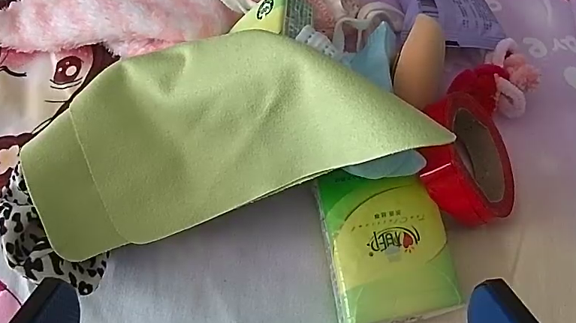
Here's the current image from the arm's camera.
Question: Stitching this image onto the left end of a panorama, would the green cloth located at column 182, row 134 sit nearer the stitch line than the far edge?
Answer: No.

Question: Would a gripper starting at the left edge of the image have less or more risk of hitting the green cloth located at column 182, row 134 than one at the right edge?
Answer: More.

